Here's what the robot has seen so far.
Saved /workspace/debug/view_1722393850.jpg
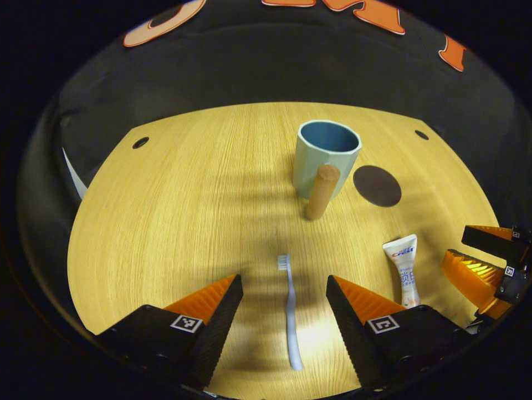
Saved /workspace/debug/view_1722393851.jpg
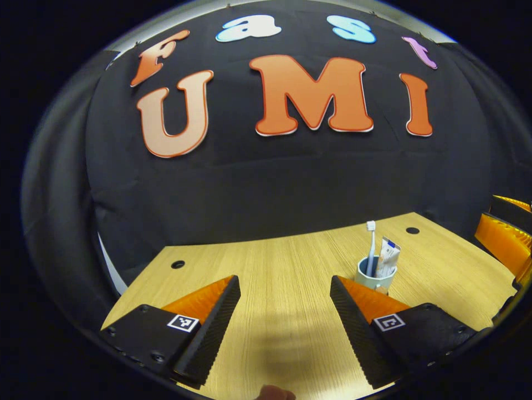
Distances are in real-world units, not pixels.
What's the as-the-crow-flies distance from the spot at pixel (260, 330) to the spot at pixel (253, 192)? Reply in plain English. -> Best guess: 36.4 centimetres.
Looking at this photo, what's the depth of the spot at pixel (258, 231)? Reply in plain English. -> Approximately 52.3 centimetres.
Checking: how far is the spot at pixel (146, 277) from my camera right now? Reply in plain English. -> Close to 40.3 centimetres.
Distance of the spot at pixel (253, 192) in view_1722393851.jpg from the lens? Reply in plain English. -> Roughly 45.9 centimetres.
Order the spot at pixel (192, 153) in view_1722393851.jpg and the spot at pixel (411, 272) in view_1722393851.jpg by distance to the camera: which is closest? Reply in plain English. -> The spot at pixel (411, 272) in view_1722393851.jpg, I think.
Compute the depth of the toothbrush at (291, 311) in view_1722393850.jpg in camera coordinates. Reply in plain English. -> I'd estimate 15.3 centimetres.
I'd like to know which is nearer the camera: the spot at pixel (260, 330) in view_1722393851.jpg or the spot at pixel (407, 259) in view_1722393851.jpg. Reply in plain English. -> It looks like the spot at pixel (260, 330) in view_1722393851.jpg is nearer.
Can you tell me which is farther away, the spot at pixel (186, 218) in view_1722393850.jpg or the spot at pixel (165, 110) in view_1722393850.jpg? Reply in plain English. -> The spot at pixel (165, 110) in view_1722393850.jpg is more distant.
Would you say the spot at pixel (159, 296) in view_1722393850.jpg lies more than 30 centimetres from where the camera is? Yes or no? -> No
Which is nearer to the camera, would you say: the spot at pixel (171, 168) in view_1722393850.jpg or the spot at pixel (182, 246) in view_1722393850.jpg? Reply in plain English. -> That's the spot at pixel (182, 246) in view_1722393850.jpg.
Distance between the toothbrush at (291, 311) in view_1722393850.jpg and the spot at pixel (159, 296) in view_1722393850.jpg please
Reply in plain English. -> About 16.3 centimetres apart.
